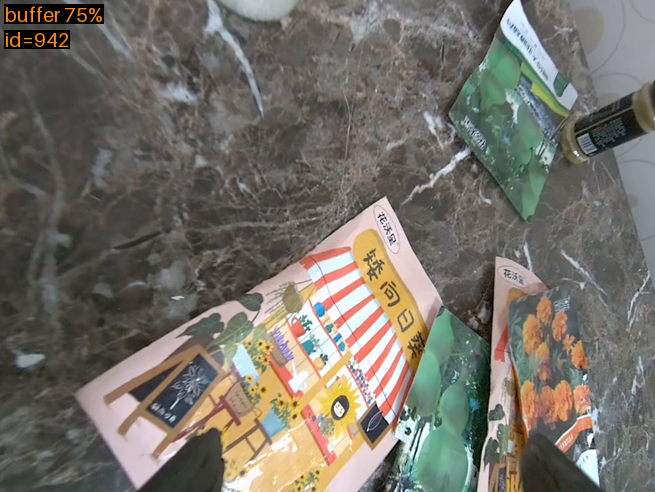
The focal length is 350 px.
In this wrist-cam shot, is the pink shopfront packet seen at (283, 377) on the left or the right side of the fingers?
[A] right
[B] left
[B]
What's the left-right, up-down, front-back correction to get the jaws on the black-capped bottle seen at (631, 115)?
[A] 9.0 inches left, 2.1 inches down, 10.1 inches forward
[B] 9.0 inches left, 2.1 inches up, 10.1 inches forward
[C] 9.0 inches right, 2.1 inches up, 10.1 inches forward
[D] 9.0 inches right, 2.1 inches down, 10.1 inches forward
[C]
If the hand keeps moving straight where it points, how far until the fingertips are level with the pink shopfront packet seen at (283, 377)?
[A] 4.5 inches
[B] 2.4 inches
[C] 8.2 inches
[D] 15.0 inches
[B]
